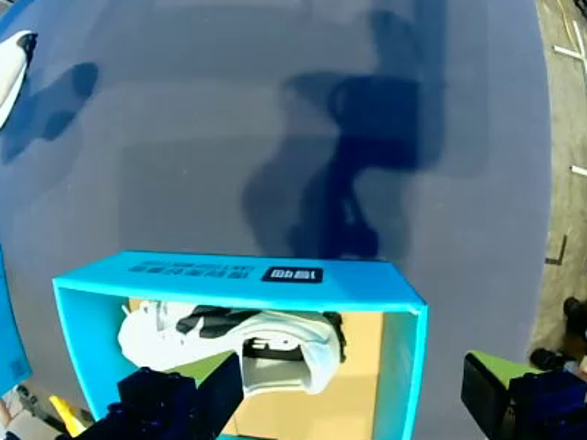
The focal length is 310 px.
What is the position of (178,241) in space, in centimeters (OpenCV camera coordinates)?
(-15.0, 2.5, 38.3)

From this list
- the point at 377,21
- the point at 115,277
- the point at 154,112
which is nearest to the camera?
the point at 115,277

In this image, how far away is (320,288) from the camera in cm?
25.6

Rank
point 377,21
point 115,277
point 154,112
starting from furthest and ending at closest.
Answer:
point 154,112 → point 377,21 → point 115,277

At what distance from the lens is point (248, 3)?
1.131ft

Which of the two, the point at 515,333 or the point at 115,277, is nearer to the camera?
the point at 115,277

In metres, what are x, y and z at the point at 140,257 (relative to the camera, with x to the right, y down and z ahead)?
(-0.198, 0.044, 0.361)

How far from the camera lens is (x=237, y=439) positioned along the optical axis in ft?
1.30

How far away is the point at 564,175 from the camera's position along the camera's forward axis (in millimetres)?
1004

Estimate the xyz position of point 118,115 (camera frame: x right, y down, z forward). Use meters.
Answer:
(-0.259, -0.150, 0.380)

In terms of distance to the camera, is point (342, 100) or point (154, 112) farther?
point (154, 112)

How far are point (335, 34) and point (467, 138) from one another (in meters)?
0.21

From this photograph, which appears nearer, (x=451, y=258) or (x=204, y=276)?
(x=204, y=276)

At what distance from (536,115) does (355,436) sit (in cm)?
54.0

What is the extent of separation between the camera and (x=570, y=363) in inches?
37.77

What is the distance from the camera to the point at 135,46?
0.37m

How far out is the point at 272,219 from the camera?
0.37 m

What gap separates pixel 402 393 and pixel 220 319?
20.1cm

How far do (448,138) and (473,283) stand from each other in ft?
0.62

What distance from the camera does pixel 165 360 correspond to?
319 millimetres

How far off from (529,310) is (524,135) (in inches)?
9.91

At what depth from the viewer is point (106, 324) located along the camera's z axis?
0.34 m

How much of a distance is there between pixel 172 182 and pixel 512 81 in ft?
1.54
